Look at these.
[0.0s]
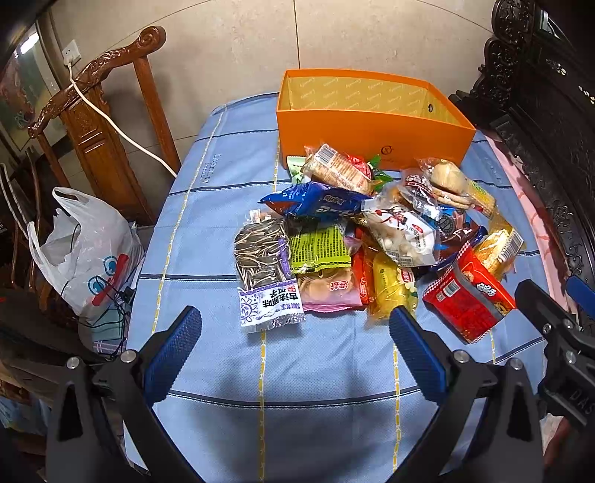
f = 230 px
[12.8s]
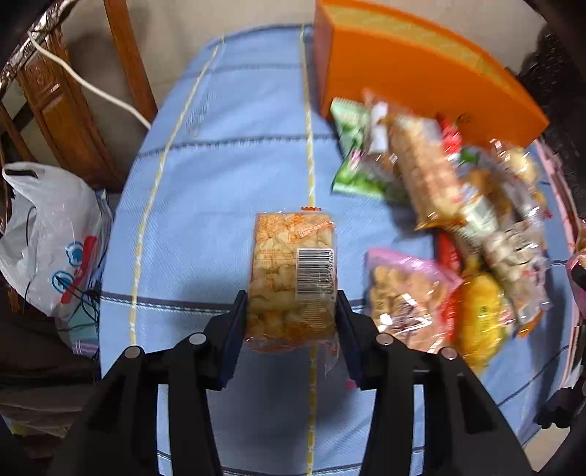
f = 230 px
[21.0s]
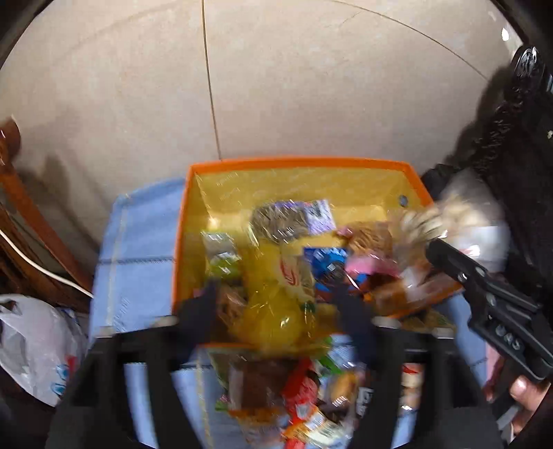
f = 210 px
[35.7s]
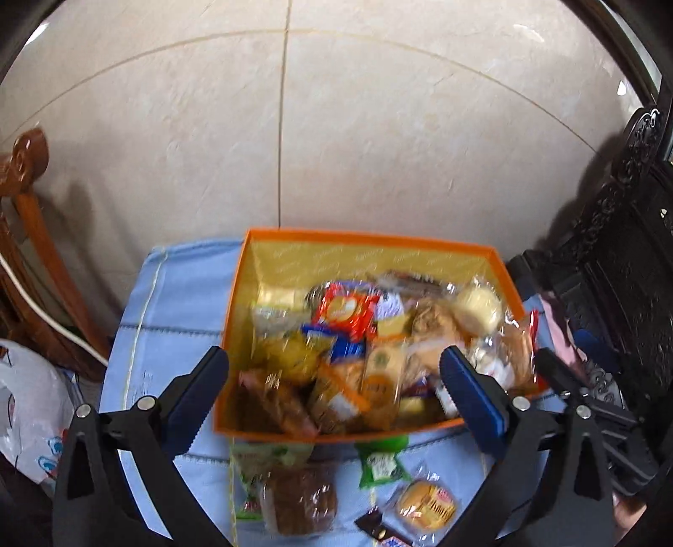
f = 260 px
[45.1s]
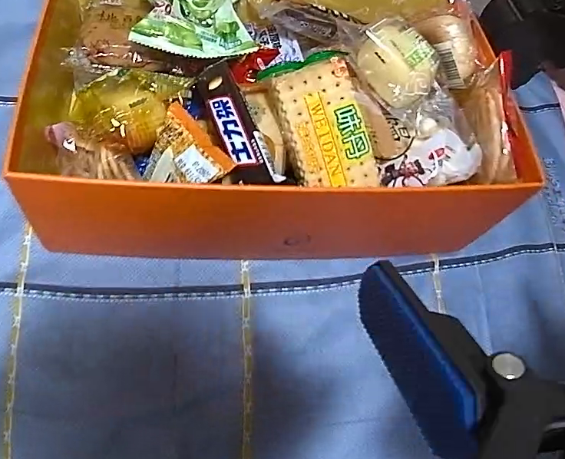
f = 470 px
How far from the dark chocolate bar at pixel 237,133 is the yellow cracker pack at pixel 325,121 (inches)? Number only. 2
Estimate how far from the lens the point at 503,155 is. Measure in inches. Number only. 12
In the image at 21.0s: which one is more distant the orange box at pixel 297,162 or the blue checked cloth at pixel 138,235 blue checked cloth
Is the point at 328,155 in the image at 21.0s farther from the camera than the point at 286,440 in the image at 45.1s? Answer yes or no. yes
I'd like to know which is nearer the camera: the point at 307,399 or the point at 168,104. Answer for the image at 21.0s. point at 307,399
